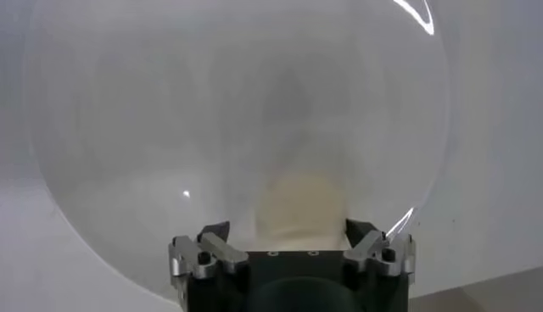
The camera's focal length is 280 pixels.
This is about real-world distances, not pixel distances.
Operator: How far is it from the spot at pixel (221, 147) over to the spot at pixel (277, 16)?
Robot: 10.9 centimeters.
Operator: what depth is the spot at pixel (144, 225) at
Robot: 21.7 centimeters.
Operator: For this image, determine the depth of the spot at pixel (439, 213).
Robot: 28.4 centimeters.
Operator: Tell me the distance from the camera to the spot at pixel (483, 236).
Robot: 30.1 centimeters.
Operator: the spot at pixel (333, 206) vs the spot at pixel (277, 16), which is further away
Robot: The spot at pixel (333, 206).
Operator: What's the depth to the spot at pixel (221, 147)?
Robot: 22.3 centimeters.
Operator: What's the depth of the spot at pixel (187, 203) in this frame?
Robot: 22.5 centimeters.
